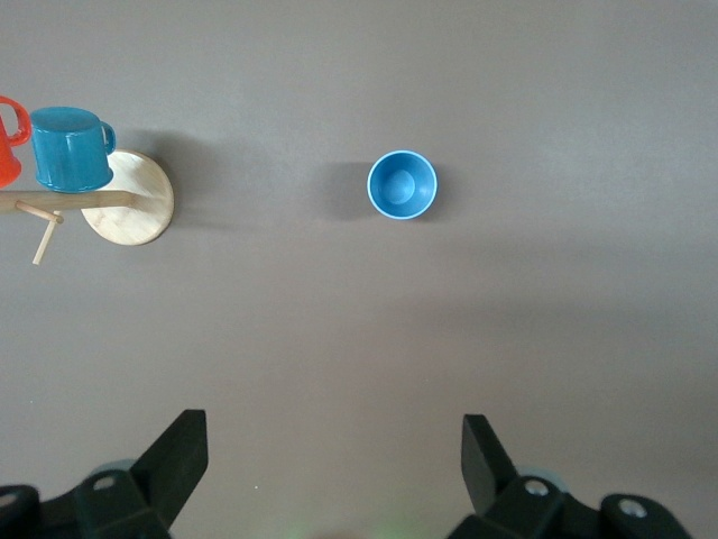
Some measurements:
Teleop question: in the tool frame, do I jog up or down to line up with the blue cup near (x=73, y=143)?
up
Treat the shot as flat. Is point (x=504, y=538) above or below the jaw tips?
below
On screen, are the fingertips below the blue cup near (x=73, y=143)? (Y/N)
Y
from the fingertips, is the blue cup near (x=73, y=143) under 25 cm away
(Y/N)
N
